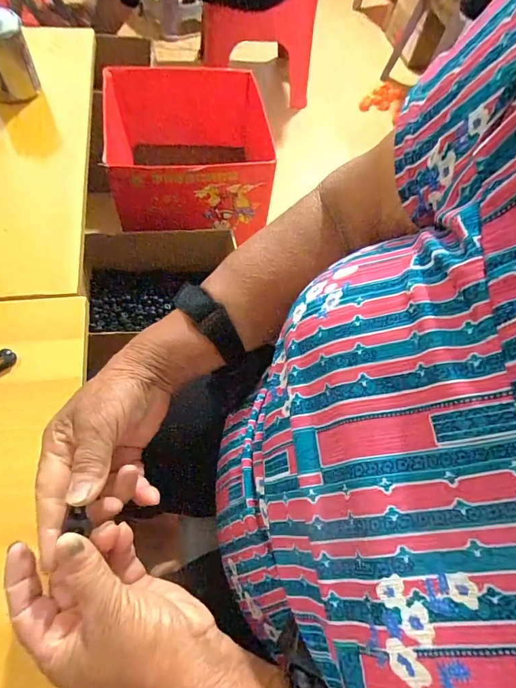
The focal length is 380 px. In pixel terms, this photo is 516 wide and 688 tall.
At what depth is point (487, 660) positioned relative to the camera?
126 mm

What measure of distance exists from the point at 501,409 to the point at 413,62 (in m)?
2.19

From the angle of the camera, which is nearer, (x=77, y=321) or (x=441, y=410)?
(x=441, y=410)

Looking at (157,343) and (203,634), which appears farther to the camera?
(157,343)

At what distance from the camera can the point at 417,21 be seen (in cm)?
164.4

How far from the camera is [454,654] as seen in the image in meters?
0.13

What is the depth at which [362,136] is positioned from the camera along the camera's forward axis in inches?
64.60

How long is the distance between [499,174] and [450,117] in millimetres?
54

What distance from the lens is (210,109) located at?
1.11m

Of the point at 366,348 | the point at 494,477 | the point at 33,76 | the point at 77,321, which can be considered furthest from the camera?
the point at 33,76

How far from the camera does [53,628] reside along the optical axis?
0.21 metres

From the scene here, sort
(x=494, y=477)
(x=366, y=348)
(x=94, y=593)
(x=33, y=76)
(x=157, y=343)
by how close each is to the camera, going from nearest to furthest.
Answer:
1. (x=494, y=477)
2. (x=366, y=348)
3. (x=94, y=593)
4. (x=157, y=343)
5. (x=33, y=76)

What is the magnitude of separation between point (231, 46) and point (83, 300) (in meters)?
1.65

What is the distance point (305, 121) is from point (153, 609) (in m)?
1.71

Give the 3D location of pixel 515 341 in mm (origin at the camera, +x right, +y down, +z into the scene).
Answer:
(89, 0, 136)

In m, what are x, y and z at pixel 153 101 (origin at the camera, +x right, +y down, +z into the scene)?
(-0.272, -0.618, 1.008)

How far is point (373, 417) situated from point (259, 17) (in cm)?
163.7

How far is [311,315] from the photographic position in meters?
0.22

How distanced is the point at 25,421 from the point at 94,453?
165mm

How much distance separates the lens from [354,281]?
21.4 cm

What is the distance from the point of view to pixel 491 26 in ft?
0.61

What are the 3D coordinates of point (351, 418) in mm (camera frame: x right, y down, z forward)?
(44, 36, 181)

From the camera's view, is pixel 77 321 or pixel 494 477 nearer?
pixel 494 477
